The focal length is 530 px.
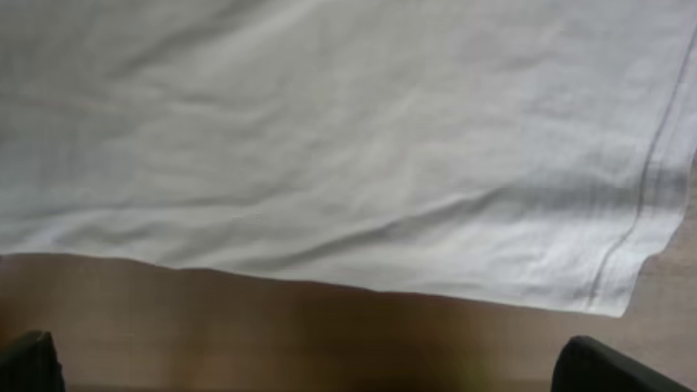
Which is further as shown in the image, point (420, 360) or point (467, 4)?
point (420, 360)

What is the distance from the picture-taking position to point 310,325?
13.74 inches

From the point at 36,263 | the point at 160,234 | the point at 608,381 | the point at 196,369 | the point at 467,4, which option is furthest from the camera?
the point at 196,369

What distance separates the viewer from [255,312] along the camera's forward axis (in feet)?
1.144

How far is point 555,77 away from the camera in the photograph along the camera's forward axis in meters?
0.258

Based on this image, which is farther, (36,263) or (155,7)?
(36,263)

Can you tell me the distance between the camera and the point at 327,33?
257 millimetres

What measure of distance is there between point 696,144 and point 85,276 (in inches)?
14.37

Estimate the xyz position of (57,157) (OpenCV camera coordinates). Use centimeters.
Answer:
(-17.5, -2.3, 30.5)

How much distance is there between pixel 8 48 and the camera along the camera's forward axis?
275mm

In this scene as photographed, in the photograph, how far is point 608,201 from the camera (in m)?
0.287

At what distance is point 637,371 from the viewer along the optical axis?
3.22 inches

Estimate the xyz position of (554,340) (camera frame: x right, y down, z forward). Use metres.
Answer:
(0.124, 0.087, 0.335)

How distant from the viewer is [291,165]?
0.294 metres

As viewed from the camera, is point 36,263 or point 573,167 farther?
point 36,263

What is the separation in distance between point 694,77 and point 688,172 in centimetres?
4.9

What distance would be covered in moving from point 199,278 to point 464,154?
7.20 inches

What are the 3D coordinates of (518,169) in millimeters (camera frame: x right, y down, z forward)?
(88, -14, 283)

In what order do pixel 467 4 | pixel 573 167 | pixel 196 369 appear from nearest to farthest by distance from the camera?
pixel 467 4 < pixel 573 167 < pixel 196 369

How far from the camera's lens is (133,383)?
0.395 m

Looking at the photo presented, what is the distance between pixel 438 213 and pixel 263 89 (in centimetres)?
11.7

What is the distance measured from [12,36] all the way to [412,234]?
24.8cm

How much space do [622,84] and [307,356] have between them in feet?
0.816
